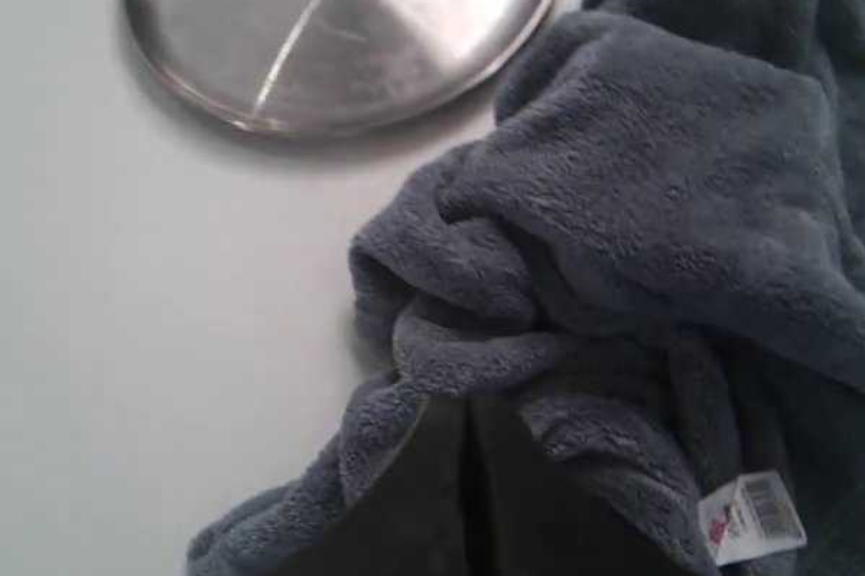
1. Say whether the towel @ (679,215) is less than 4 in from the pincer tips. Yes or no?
no
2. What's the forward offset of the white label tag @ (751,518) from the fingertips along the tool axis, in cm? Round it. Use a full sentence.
Moving straight along its axis, the tool tip reaches the level of the white label tag @ (751,518) after 13 cm.
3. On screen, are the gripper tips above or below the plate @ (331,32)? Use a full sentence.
In the camera image, the gripper tips are below the plate @ (331,32).
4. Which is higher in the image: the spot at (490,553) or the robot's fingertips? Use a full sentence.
The robot's fingertips are higher in the image.
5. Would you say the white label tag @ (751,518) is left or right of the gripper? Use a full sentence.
Measured against the claw, the white label tag @ (751,518) lies right.
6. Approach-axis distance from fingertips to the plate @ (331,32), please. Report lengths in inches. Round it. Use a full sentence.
The approach-axis offset between the TCP and the plate @ (331,32) is 13 in.
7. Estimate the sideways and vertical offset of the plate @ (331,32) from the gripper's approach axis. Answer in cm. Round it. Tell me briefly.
Go 8 cm left and 6 cm up.
